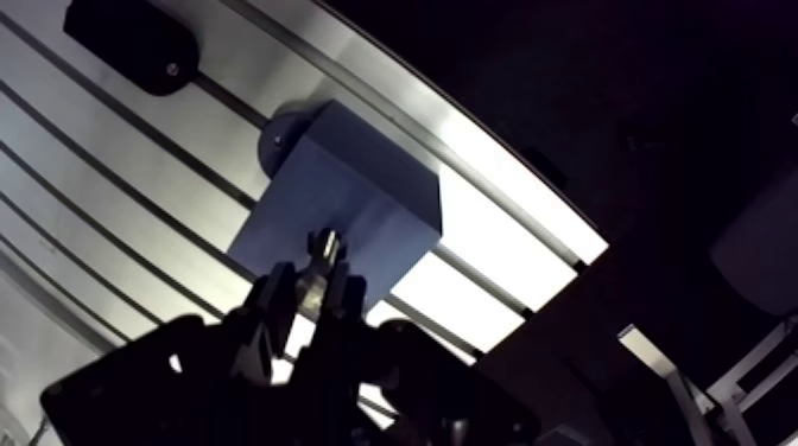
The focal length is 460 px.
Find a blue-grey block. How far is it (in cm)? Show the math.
Pixel: (350, 186)
Endpoints: (277, 174), (409, 270)
Size in the image = √((409 − 277)² + (270 − 174)²) = 163 px
Real size ≈ 7.2 cm
Depth = focal length × real size / size in the image = 460 × 7.2 / 163 = 20.3 cm
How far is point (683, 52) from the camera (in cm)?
98.4
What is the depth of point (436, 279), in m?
0.294
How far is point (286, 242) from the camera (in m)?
0.204
